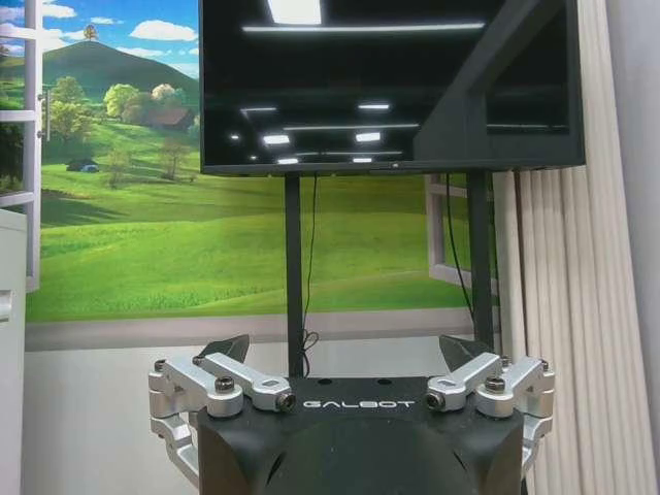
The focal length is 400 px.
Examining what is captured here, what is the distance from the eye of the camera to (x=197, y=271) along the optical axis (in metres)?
1.207

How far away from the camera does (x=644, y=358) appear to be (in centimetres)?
113.1

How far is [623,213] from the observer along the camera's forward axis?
113.8 cm

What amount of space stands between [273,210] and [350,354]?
0.492 metres

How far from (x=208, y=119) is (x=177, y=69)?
0.381 meters

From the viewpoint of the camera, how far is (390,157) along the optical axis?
39.45 inches

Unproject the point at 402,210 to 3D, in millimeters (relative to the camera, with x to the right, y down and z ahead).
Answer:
(242, -125, 1250)

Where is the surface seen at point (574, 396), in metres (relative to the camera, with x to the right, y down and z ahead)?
(0.692, 0.402, 1.104)

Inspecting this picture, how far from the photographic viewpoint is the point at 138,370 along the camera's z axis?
46.60 inches

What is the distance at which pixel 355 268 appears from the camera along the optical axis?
123.3cm

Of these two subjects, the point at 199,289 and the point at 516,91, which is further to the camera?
the point at 199,289

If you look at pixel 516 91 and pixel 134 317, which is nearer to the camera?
pixel 516 91

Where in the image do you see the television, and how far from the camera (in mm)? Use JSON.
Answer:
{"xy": [387, 81], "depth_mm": 1013}

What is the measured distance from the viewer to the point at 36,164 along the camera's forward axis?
119.9cm

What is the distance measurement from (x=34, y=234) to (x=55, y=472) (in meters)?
0.695

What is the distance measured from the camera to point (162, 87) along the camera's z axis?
123.4 cm

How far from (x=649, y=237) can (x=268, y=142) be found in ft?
3.517
